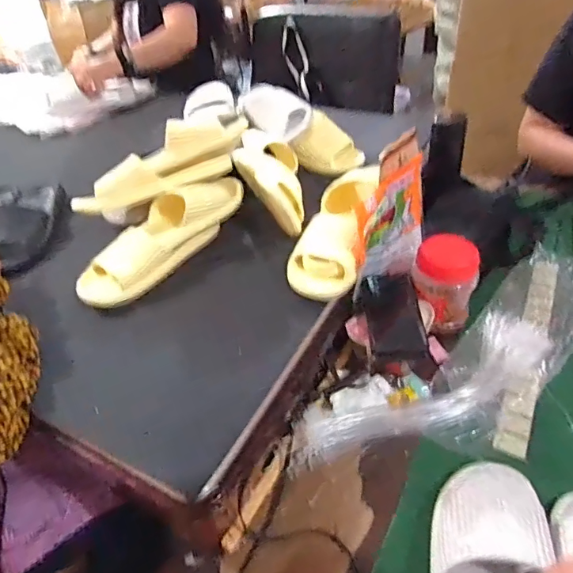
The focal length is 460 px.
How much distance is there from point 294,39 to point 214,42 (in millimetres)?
318

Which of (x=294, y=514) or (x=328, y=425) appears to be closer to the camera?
(x=294, y=514)

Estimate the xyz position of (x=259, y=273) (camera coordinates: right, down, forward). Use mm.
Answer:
(-39, -19, 673)

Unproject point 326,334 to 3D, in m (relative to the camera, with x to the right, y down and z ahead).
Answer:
(0.056, 0.067, 0.647)

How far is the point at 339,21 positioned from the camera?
1288 mm

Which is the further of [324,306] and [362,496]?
[324,306]

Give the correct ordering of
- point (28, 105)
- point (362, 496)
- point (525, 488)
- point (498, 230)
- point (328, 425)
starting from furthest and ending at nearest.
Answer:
1. point (28, 105)
2. point (498, 230)
3. point (328, 425)
4. point (362, 496)
5. point (525, 488)

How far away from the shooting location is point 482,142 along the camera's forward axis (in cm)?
219.9

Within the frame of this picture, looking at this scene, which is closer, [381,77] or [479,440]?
[479,440]

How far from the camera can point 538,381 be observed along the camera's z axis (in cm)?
62.9

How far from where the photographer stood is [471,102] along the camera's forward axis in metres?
2.090

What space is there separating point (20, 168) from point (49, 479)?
2.225 feet

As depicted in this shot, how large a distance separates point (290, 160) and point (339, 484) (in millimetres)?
583

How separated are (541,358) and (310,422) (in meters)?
0.340

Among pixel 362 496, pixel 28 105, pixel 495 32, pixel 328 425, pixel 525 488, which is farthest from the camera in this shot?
pixel 495 32

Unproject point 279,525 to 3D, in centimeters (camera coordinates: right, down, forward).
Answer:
(-0.8, 27.9, 53.6)

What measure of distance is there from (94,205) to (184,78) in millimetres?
1095

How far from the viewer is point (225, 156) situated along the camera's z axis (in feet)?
2.597

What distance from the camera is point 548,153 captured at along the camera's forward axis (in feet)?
3.165

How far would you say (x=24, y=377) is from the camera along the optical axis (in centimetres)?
56.9

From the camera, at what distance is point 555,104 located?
950 millimetres

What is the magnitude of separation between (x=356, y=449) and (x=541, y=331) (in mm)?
344

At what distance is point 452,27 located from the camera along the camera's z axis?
2.145 metres
